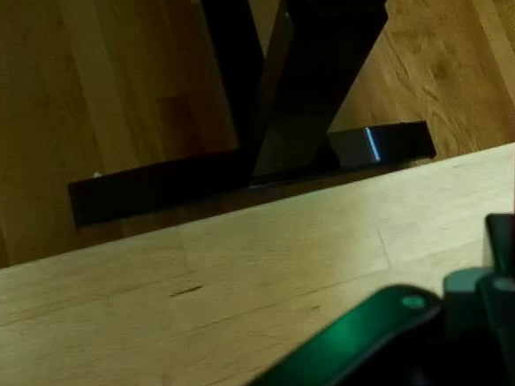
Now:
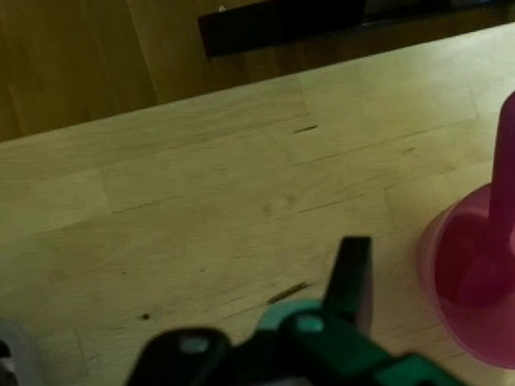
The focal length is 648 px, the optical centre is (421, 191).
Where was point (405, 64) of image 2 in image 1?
[305, 212]
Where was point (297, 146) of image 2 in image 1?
[176, 312]
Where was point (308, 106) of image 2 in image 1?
[191, 263]
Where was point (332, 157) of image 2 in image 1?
[220, 323]
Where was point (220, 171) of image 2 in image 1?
[73, 350]
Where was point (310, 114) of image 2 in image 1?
[193, 272]
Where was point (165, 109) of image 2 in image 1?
[4, 275]
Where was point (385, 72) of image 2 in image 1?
[283, 221]
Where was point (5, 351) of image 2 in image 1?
out of view
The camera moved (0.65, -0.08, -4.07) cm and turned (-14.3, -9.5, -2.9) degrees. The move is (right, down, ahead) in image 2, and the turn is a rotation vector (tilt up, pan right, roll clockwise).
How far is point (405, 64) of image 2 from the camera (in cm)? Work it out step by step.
In image 1: (305, 212)
Lens distortion: small
Without the rotation = (305, 212) rotated by (14.3, 9.5, 2.9) degrees = (416, 45)
Disparity in y = 45 - 64 = -19 px
Pixels from centre = 45 - 191 = -146 px
Depth = (focal length * move down - pixels from centre * move ahead) / disparity = (648 * (-0.08) - (-146) * (-4.07)) / (-19) = (-51.84 - 594.22) / (-19) = -646.06 / (-19) = 34.0 cm
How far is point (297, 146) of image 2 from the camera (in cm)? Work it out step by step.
In image 1: (176, 312)
Lens distortion: small
Without the rotation = (176, 312) rotated by (14.3, 9.5, 2.9) degrees = (294, 138)
Disparity in y = 138 - 146 = -8 px, too small to triangulate
Estimated depth: about 32.5 cm
